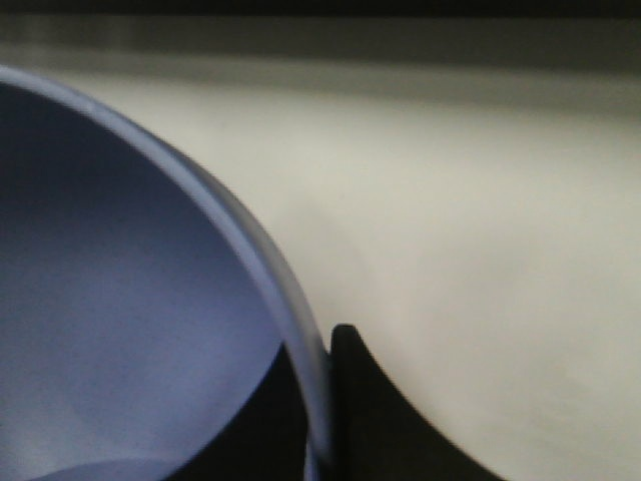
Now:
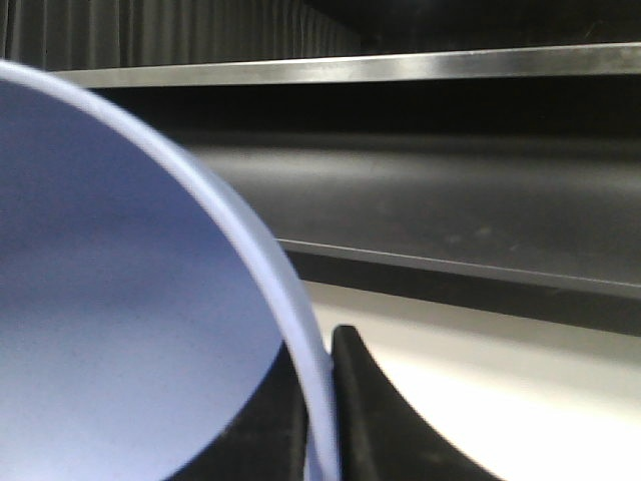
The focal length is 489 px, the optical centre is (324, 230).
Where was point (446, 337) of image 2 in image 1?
[499, 85]
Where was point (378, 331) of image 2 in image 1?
[418, 89]
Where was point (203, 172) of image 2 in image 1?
moved
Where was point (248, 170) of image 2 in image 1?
out of view
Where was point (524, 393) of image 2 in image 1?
[588, 137]
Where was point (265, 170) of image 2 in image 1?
out of view
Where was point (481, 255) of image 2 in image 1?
out of view
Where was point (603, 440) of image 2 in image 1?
out of view
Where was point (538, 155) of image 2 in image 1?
out of view
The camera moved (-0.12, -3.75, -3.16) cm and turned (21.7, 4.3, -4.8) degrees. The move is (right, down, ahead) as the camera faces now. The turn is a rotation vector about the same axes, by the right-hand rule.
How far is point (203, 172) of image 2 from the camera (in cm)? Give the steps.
In image 1: it moved, so can't triangulate
Depth by eye ≈ 9.6 cm
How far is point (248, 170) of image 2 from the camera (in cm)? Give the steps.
In image 1: out of view, so can't triangulate
Depth by eye ≈ 36.5 cm
